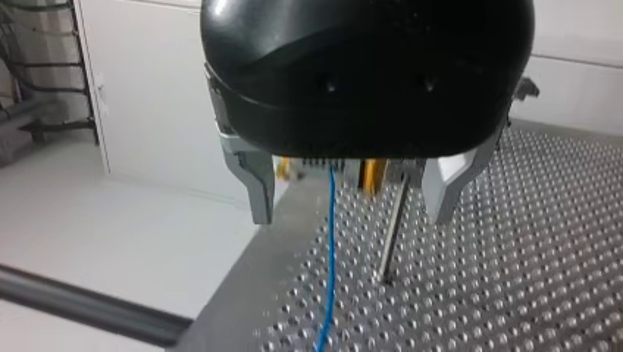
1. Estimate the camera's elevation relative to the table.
about 0.272 meters
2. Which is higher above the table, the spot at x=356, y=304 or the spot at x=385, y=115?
the spot at x=385, y=115
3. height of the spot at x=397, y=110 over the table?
about 0.243 meters
